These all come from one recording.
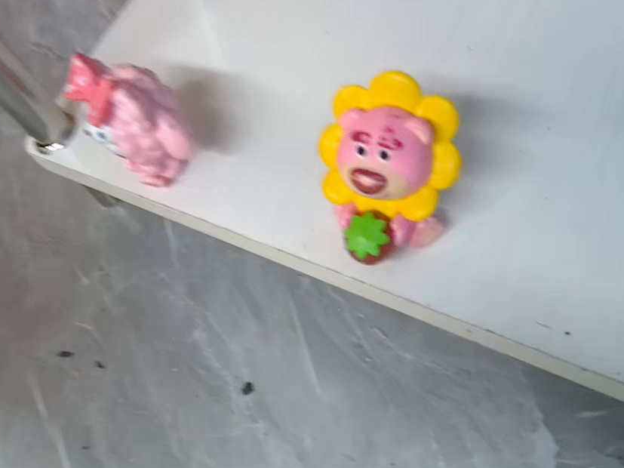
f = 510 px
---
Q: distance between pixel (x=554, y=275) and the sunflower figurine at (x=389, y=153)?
around 8.1 centimeters
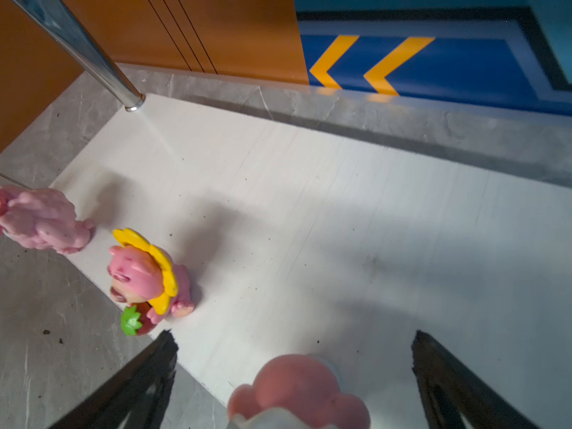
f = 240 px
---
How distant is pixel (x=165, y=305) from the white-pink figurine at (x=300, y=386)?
around 9.9 centimeters
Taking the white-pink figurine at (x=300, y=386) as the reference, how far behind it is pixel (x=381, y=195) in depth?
around 7.8 centimeters
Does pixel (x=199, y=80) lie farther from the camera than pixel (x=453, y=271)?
yes
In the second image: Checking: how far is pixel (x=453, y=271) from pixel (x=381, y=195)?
around 6.3 centimeters
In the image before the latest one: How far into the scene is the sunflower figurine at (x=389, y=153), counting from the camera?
around 19.0 centimeters
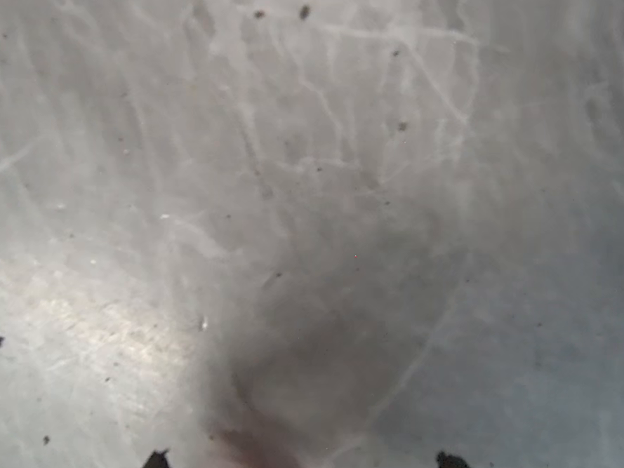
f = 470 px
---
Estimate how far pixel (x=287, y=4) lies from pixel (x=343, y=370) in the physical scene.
around 7.6 centimeters
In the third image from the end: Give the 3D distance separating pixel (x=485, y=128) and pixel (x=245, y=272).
around 15.8 centimeters
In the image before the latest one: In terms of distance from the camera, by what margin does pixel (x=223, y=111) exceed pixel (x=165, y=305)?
around 11.3 centimeters
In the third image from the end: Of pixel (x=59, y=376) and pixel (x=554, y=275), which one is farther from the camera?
pixel (x=59, y=376)
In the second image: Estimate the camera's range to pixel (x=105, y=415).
around 6.4 centimeters
